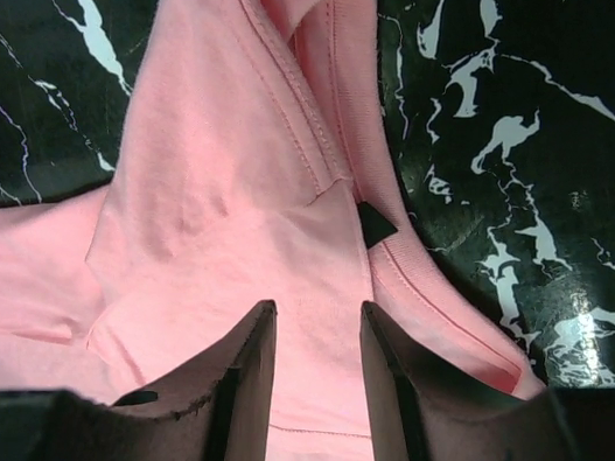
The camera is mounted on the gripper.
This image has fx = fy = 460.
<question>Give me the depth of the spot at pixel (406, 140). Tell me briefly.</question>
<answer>Approximately 14.0 cm.</answer>
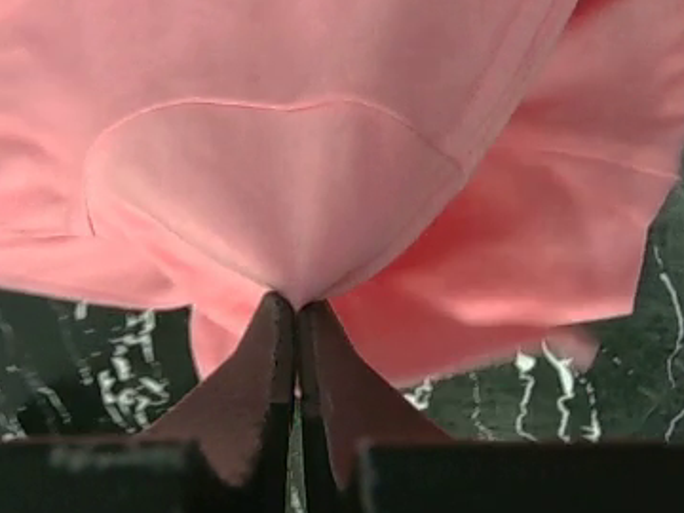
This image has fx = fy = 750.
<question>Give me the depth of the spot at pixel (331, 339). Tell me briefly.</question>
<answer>Approximately 11.6 cm.</answer>
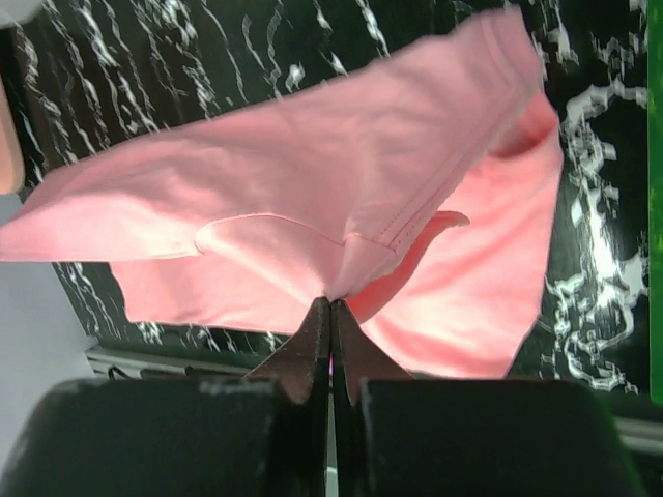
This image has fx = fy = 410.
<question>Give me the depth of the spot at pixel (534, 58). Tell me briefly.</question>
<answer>Approximately 24.3 cm.</answer>
